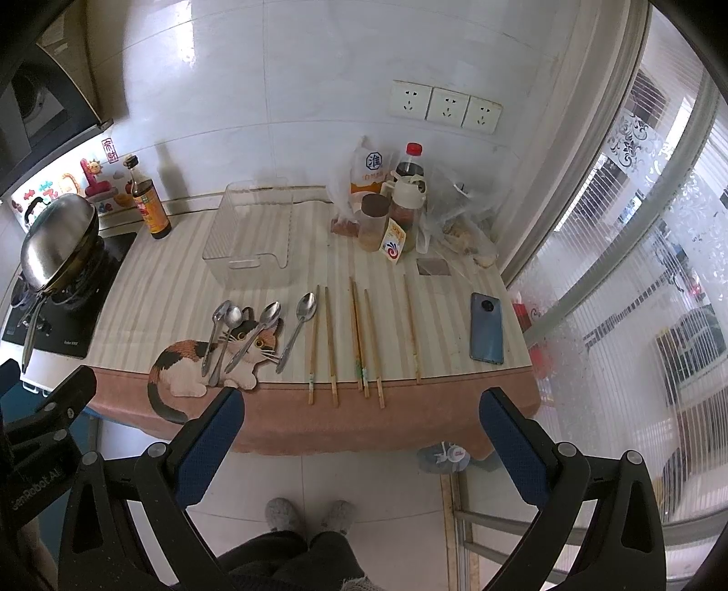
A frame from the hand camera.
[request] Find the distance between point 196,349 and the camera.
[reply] ~44.4 centimetres
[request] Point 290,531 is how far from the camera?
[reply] ~75.3 centimetres
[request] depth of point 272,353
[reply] ~46.1 centimetres
